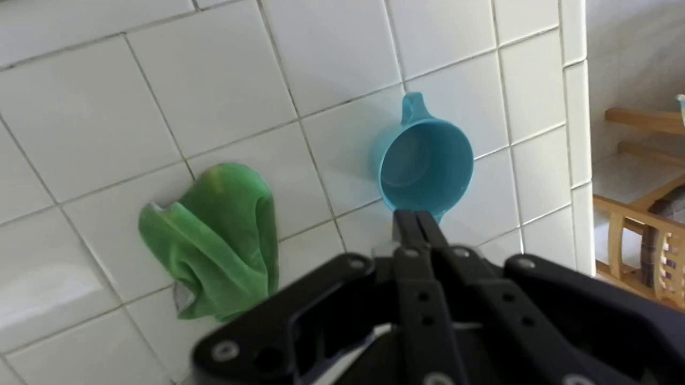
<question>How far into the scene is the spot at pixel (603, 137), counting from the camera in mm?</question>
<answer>About 1693 mm from the camera.</answer>
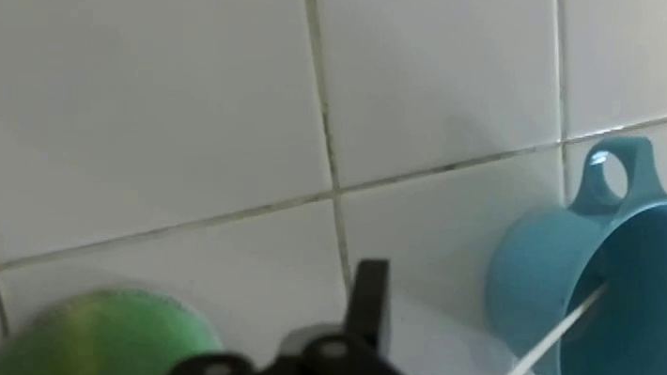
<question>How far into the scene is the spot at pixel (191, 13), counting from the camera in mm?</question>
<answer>About 228 mm from the camera.</answer>
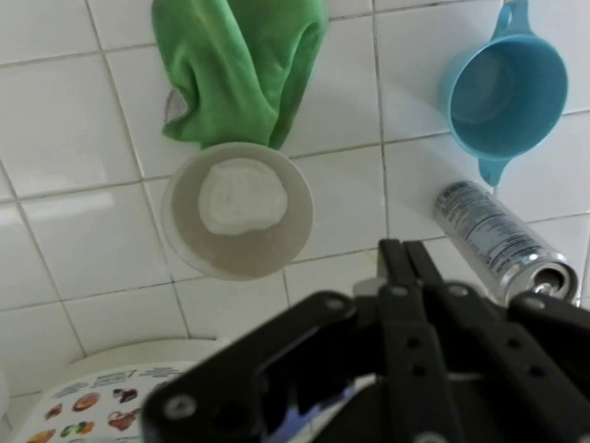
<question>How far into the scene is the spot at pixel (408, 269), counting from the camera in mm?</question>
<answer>About 140 mm from the camera.</answer>
